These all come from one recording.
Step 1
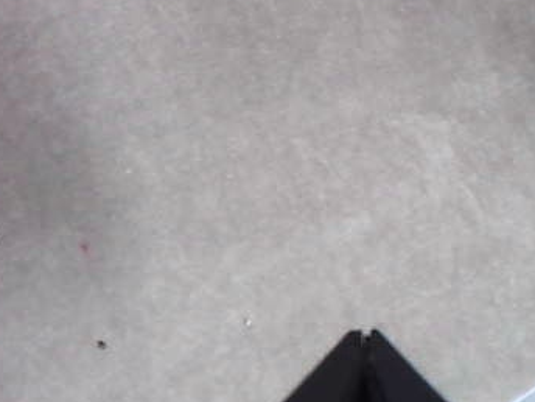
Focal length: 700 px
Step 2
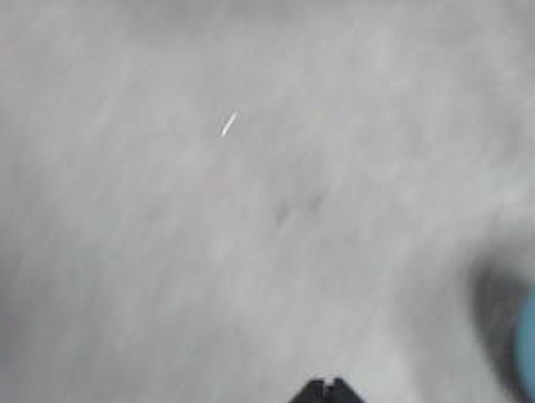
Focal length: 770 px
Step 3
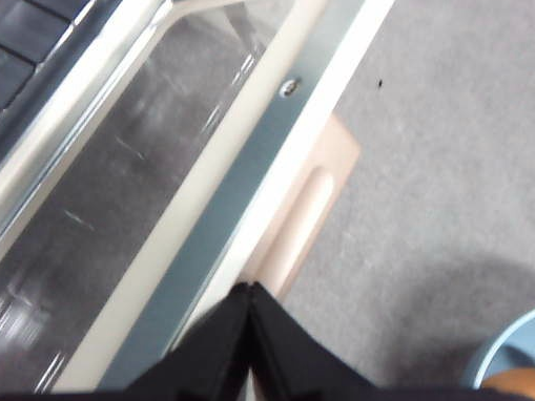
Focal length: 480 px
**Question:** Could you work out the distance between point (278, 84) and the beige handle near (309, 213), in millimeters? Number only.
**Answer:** 40

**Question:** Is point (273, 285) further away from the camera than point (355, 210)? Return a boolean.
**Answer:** false

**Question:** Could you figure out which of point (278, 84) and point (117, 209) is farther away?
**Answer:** point (117, 209)

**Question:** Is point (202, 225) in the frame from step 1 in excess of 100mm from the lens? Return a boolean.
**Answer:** true

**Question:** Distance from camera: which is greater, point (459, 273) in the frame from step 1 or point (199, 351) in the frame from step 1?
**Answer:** point (459, 273) in the frame from step 1

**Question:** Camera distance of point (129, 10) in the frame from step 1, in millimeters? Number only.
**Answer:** 301

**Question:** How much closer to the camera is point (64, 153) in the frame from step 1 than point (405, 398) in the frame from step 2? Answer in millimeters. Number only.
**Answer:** 124

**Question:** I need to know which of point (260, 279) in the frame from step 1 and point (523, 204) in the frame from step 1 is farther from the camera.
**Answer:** point (523, 204) in the frame from step 1

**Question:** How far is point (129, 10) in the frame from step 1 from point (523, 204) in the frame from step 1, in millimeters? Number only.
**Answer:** 222

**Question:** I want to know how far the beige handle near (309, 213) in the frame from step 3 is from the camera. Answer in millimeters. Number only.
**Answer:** 146

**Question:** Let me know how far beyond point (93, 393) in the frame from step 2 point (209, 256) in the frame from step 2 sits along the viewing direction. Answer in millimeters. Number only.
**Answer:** 52

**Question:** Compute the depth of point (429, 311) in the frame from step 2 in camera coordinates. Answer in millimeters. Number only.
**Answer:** 433

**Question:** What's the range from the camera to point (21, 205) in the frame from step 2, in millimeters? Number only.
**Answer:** 351

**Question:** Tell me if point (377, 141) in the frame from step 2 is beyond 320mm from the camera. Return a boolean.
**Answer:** true

